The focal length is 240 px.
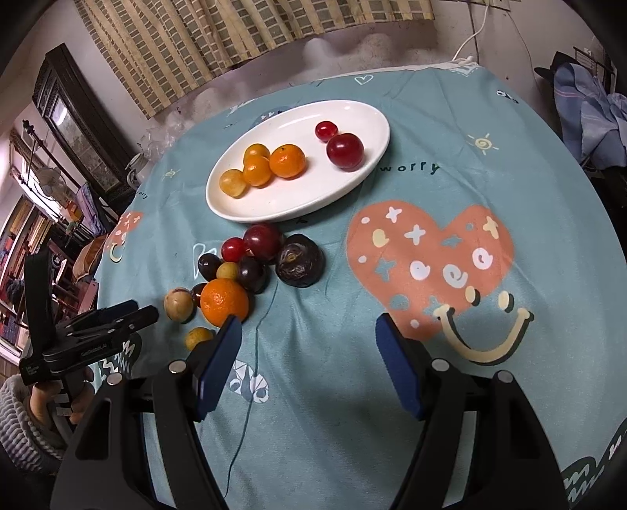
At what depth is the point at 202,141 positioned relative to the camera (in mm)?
504

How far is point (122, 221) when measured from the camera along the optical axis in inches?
17.97

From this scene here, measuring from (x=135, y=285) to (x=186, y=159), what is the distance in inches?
12.93

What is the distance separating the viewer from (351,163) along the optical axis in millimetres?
241

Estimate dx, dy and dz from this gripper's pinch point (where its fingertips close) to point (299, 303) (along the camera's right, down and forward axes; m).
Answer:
(-0.010, 0.003, 0.071)

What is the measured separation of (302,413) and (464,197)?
229mm

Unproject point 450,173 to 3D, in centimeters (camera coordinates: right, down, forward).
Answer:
(14.2, -8.3, 20.4)

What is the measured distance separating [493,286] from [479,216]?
2.53 inches

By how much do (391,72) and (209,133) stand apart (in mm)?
463

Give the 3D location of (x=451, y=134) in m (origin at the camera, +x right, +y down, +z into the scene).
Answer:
(0.173, -0.150, 0.232)

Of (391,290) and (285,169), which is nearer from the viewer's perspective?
(391,290)

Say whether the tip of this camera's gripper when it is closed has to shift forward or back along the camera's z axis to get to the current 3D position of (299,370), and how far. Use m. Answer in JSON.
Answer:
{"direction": "forward", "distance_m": 0.040}

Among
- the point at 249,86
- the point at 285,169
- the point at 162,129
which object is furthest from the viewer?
the point at 162,129

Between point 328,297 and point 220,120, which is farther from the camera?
point 220,120

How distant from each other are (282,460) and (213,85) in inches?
51.94

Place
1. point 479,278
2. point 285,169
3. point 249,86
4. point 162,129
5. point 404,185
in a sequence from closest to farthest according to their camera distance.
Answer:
1. point 479,278
2. point 404,185
3. point 285,169
4. point 249,86
5. point 162,129

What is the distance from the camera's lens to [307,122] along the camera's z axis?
1.127 feet

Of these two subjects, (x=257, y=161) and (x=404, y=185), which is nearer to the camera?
(x=404, y=185)

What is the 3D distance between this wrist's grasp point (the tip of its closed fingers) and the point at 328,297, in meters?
0.067

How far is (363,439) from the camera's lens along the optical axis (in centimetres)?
12.5

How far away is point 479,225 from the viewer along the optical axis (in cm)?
16.7

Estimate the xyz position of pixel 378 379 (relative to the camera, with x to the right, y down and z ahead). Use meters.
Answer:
(0.047, 0.085, 0.146)

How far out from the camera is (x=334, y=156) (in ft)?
0.793

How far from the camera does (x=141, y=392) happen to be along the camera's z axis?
6.0 cm

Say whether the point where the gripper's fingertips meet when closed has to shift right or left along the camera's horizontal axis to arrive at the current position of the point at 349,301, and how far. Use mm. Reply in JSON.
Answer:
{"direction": "right", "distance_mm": 30}

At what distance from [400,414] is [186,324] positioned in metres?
0.227

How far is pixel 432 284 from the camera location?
165 mm
